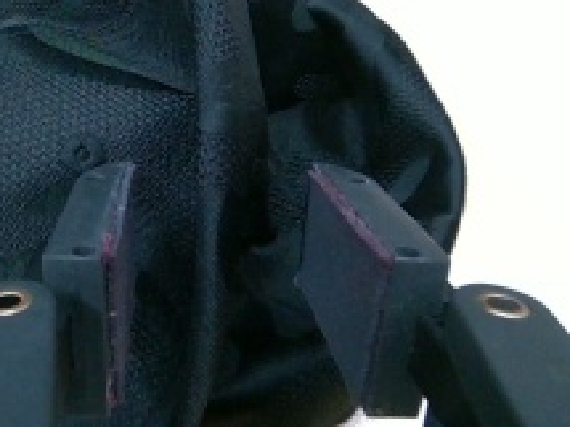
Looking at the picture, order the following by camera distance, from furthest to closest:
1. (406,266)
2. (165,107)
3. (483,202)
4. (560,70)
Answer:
(560,70), (483,202), (165,107), (406,266)

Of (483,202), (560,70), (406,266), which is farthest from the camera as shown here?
(560,70)

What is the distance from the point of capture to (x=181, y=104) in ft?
0.380

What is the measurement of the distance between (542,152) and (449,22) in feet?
0.203

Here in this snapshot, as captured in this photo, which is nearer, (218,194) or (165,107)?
(218,194)

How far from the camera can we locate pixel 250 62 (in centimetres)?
9.8

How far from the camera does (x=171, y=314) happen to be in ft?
0.314

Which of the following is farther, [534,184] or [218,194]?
[534,184]

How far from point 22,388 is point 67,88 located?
0.080 m

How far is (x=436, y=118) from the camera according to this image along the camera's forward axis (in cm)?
13.8

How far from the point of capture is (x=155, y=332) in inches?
3.71

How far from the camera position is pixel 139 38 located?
0.130 metres

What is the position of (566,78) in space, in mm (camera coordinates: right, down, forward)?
(89, -44, 205)

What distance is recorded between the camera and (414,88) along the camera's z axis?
0.140 metres

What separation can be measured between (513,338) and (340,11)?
0.094m

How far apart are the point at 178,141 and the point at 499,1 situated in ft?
0.544

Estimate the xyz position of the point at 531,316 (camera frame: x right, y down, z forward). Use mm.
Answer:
(29, 12, 76)

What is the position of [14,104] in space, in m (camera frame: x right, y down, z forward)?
(-0.058, -0.023, 0.115)

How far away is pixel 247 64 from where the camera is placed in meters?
0.097

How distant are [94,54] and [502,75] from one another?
0.140m

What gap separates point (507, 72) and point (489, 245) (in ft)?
0.219

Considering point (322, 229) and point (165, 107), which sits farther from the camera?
point (165, 107)

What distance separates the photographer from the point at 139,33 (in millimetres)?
131
